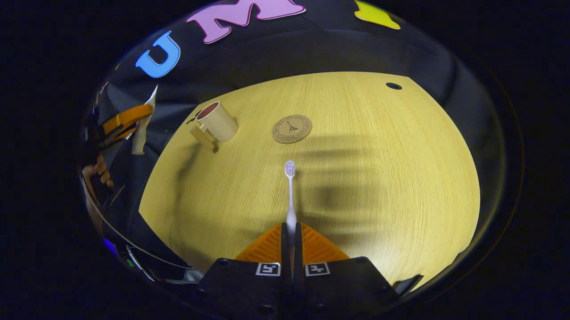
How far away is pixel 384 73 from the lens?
13.80 inches

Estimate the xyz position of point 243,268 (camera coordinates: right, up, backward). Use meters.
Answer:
(-0.026, -0.071, -0.062)

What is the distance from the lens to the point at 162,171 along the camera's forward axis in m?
0.41

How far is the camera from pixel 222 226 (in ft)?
0.76

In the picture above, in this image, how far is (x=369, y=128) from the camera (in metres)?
0.25

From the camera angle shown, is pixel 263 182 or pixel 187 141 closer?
pixel 263 182

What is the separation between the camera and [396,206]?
0.16 metres

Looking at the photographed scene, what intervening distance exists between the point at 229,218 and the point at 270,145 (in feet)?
0.61

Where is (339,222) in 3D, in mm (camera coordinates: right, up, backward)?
(77, -93, -181)

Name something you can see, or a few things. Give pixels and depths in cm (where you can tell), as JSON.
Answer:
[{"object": "toothbrush", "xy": [290, 195]}, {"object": "cup", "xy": [217, 124], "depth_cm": 31.4}]

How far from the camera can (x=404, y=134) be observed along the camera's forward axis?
0.21m

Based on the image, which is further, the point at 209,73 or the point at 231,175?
the point at 209,73

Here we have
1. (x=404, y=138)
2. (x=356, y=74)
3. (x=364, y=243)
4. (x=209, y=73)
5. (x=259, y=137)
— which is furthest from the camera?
(x=209, y=73)

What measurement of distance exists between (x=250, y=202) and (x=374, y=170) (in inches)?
8.74

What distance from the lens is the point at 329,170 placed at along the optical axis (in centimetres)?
23.0

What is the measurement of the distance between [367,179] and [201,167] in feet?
1.25

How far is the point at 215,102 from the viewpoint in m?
0.32

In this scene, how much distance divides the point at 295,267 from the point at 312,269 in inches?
0.55
